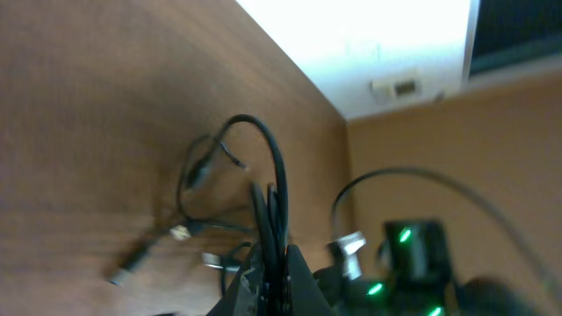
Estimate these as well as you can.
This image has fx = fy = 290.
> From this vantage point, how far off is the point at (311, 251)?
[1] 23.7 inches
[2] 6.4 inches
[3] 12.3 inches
1
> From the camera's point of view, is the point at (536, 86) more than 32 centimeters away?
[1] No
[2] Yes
2
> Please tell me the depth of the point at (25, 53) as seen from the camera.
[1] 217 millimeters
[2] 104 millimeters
1
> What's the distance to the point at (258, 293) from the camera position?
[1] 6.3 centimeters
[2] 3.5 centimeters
1
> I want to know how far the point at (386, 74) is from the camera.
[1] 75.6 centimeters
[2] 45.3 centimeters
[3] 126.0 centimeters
1
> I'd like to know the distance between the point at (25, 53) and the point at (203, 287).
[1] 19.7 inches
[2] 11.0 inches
2
